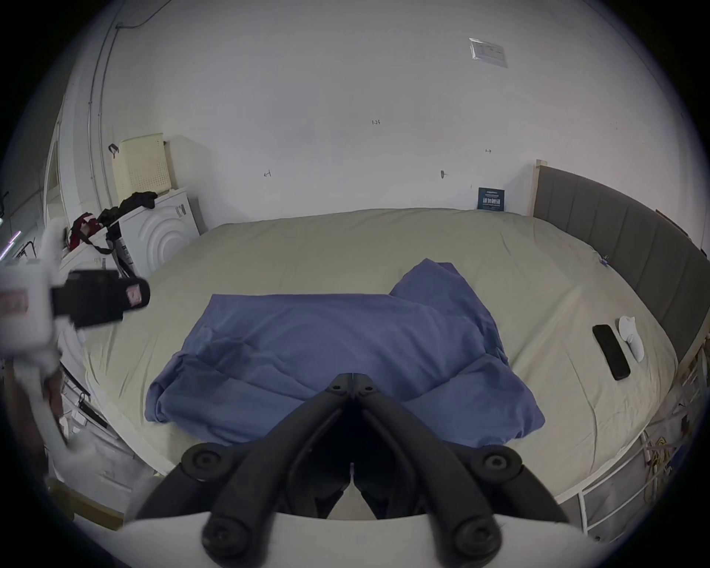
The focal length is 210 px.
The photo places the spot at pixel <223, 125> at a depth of 0.869 m.
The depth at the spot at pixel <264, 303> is 0.433 m.
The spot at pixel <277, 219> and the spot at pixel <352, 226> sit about 0.504 m from each other.
